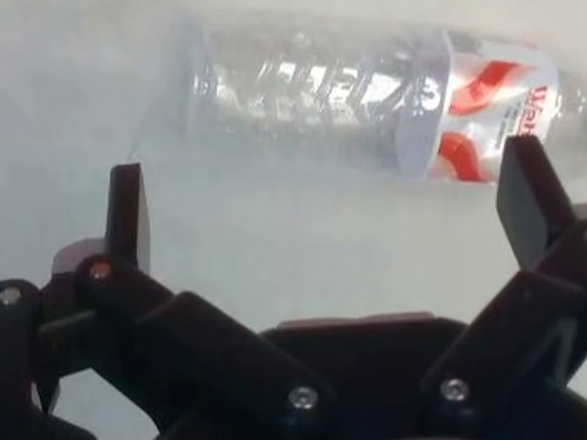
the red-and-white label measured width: 4.7 cm
